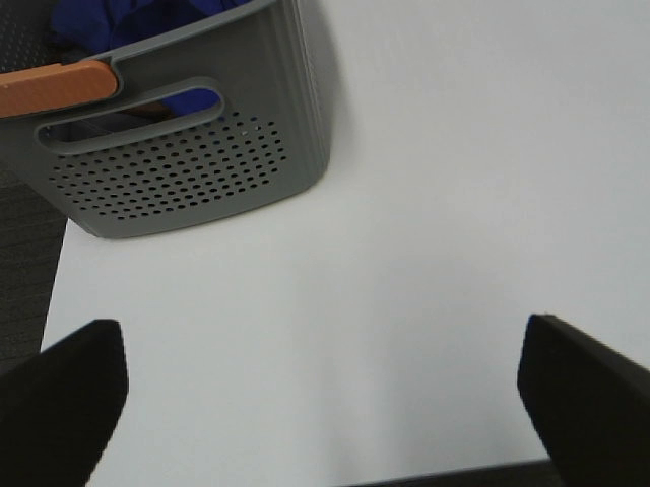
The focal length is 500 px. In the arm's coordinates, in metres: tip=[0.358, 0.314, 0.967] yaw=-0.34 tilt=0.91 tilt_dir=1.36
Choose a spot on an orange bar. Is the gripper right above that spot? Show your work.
Orange bar: pixel (56, 85)
Spot straight below the gripper: (377, 459)
Offset right in the picture: about -0.159 m
Offset up in the picture: about 0.174 m
Picture right, in the arm's axes = (cos(yaw), sin(yaw)) = (cos(-0.34), sin(-0.34)) = (0.943, -0.333)
Picture up, in the arm's axes = (-sin(yaw), cos(yaw)) = (0.333, 0.943)
Move = offset right * picture right + offset up * picture up = -0.159 * (0.943, -0.333) + 0.174 * (0.333, 0.943) = (-0.092, 0.217) m
New position = tip + move = (0.358, 0.314) + (-0.092, 0.217) = (0.266, 0.531) m
Length of the move = sqrt((-0.092)^2 + 0.217^2) = 0.236 m
Lined up (within 0.02 m)? 0.236 >= 0.02, so no
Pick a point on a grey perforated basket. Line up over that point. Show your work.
Grey perforated basket: pixel (192, 172)
Spot straight below the gripper: (377, 459)
Offset right in the picture: about -0.125 m
Offset up in the picture: about 0.190 m
Picture right, in the arm's axes = (cos(yaw), sin(yaw)) = (cos(-0.34), sin(-0.34)) = (0.943, -0.333)
Picture up, in the arm's axes = (-sin(yaw), cos(yaw)) = (0.333, 0.943)
Move = offset right * picture right + offset up * picture up = -0.125 * (0.943, -0.333) + 0.190 * (0.333, 0.943) = (-0.055, 0.221) m
New position = tip + move = (0.358, 0.314) + (-0.055, 0.221) = (0.303, 0.535) m
Length of the move = sqrt((-0.055)^2 + 0.221^2) = 0.228 m
Lined up already (within 0.02 m)? 0.228 >= 0.02, so no
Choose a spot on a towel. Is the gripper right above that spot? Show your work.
Towel: pixel (122, 22)
Spot straight below the gripper: (377, 459)
Offset right in the picture: about -0.203 m
Offset up in the picture: about 0.348 m
Picture right, in the arm's axes = (cos(yaw), sin(yaw)) = (cos(-0.34), sin(-0.34)) = (0.943, -0.333)
Picture up, in the arm's axes = (-sin(yaw), cos(yaw)) = (0.333, 0.943)
Move = offset right * picture right + offset up * picture up = -0.203 * (0.943, -0.333) + 0.348 * (0.333, 0.943) = (-0.076, 0.396) m
New position = tip + move = (0.358, 0.314) + (-0.076, 0.396) = (0.282, 0.710) m
Length of the move = sqrt((-0.076)^2 + 0.396^2) = 0.403 m
Lined up (within 0.02 m)? 0.403 >= 0.02, so no
